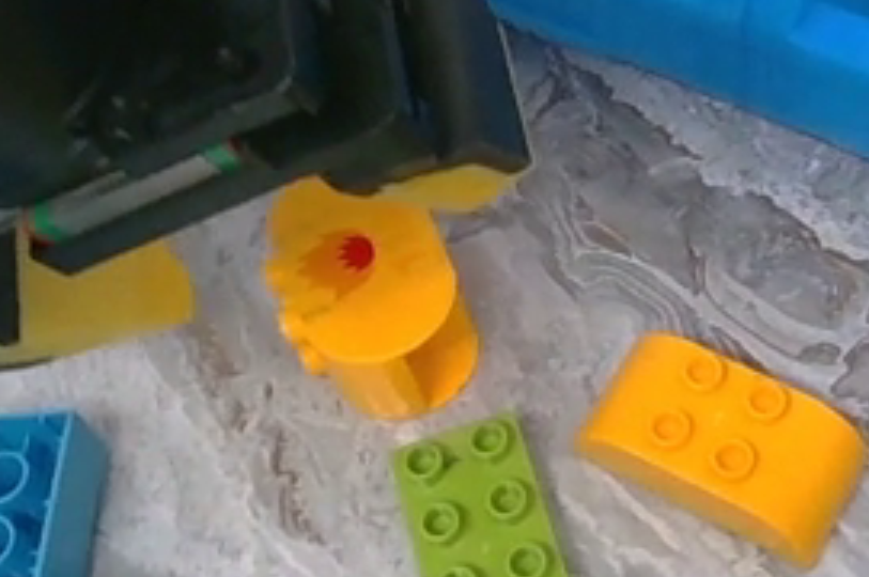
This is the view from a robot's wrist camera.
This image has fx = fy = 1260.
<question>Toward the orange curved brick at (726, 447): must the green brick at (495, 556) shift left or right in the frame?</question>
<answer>right</answer>
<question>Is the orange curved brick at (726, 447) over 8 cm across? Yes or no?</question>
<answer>no</answer>
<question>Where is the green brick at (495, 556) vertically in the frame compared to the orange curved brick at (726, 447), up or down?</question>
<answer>down</answer>
